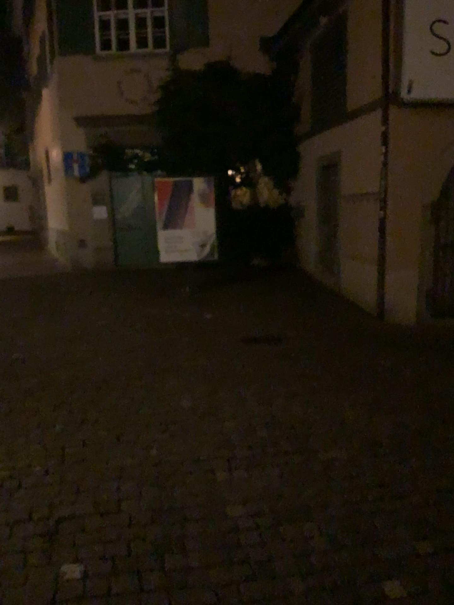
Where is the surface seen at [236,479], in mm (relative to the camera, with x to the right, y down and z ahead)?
(59, 1030, 2865)

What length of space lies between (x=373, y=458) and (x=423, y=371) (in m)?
1.94

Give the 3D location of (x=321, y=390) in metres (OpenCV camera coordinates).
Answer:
(0.81, 0.79, 4.31)

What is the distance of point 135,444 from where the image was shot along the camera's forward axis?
3.23 m

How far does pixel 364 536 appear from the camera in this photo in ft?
7.92

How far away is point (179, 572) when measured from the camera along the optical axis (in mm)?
2137

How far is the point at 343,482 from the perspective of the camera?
2.88 metres

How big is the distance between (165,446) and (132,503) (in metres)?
0.64

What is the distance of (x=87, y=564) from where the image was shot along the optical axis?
2148 millimetres

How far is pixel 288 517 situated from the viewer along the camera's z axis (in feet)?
8.32

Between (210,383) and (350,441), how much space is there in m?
1.43

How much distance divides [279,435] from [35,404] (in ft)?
6.07

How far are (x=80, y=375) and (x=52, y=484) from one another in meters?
1.82

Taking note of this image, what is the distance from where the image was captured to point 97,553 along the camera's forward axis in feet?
7.29

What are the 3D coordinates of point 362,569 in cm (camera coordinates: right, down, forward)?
(58, 117, 219)

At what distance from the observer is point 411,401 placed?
160 inches

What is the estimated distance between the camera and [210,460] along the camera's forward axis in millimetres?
3066
